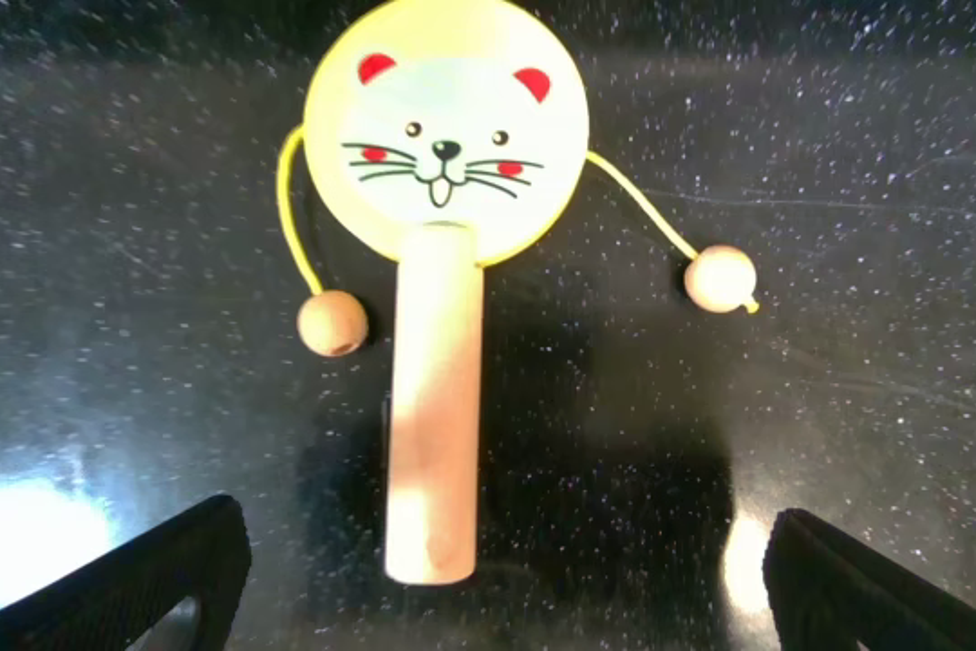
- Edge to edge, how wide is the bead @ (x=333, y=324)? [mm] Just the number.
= 12
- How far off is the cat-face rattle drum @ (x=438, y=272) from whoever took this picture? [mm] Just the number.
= 106
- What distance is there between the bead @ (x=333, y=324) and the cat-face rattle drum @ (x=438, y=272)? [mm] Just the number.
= 22
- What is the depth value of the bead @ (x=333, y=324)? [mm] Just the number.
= 109
